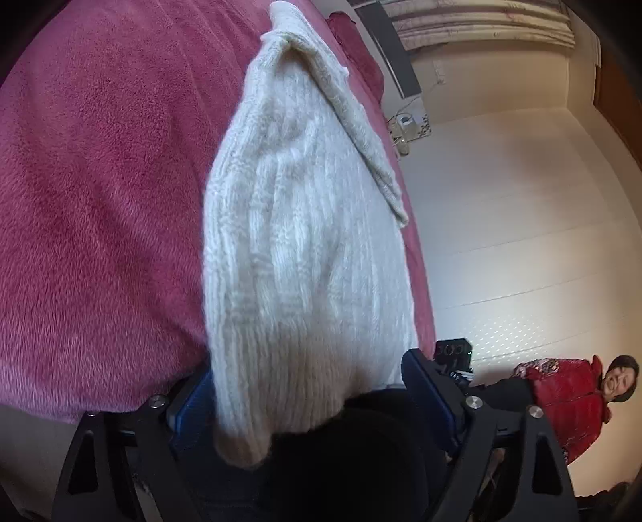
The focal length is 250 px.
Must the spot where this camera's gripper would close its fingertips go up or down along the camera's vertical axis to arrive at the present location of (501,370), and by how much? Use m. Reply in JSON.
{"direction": "down", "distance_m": 0.556}

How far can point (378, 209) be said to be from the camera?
39.0 centimetres

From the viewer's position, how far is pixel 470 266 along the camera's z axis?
1.424 meters

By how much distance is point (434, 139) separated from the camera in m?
1.777

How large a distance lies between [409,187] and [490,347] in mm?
1376

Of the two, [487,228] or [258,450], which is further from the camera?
[487,228]

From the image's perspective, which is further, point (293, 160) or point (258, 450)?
point (293, 160)

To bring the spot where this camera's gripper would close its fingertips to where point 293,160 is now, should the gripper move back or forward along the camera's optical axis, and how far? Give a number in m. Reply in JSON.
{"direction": "forward", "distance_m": 0.043}

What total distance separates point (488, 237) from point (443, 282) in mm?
465

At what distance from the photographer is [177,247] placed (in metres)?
0.092

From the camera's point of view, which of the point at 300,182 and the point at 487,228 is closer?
the point at 300,182

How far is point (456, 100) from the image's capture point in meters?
1.485

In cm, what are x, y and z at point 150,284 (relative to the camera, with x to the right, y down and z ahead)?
(-6.4, 0.2, 8.0)

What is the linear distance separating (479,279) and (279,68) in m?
1.648

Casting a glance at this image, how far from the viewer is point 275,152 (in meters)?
0.155

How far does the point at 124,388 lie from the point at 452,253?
1785 mm

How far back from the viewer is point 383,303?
0.310 meters

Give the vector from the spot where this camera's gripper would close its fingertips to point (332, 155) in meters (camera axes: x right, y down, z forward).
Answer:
(0.018, -0.169, 0.115)

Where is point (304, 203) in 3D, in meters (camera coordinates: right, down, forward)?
(-0.009, -0.057, 0.181)

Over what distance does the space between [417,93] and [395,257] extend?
1937mm

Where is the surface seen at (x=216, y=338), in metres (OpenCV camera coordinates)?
(-0.043, 0.026, 0.099)

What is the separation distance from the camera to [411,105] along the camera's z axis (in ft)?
5.142

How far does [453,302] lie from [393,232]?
4.131ft

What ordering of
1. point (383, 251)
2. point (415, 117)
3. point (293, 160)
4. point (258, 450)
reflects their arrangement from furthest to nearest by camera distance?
point (415, 117), point (383, 251), point (293, 160), point (258, 450)

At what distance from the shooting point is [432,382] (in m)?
0.081

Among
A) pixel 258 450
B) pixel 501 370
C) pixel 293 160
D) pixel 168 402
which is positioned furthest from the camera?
pixel 501 370

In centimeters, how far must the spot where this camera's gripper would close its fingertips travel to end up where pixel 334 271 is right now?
8.9
